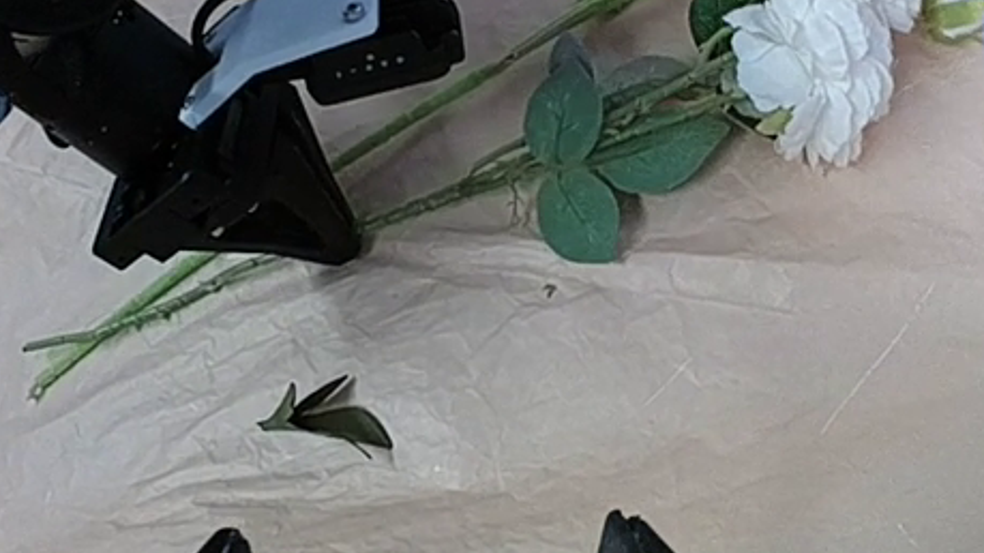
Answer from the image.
Question: How wide is the green leaf at (x=575, y=206), for grasping purposes?
1) 2.7 inches
2) 0.6 inches
3) 1.2 inches
Answer: 3

Question: How far is the paper at (x=785, y=384) from me, looking through this camera?
1) 16.0 inches
2) 30.3 inches
3) 8.4 inches
Answer: 3

Question: Estimate the camera's range to the green leaf at (x=575, y=206).
1) 15.3 inches
2) 10.9 inches
Answer: 2

